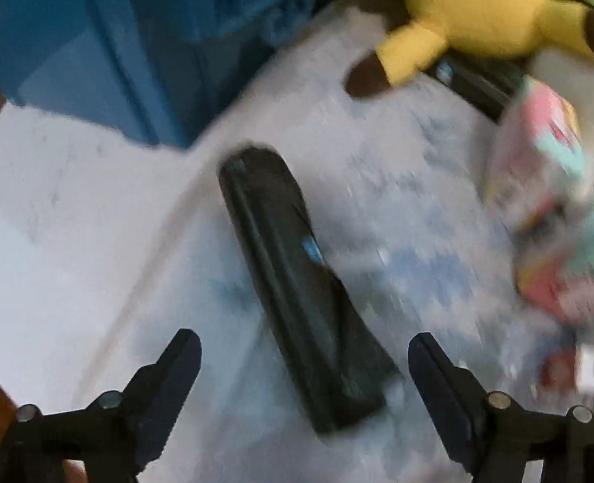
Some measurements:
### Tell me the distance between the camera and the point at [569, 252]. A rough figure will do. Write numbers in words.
Twelve centimetres.

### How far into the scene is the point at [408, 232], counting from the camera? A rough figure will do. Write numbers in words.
Nineteen centimetres.

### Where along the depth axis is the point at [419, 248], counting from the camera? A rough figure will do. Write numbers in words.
Eighteen centimetres.

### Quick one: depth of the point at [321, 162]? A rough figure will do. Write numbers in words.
Twenty-one centimetres.

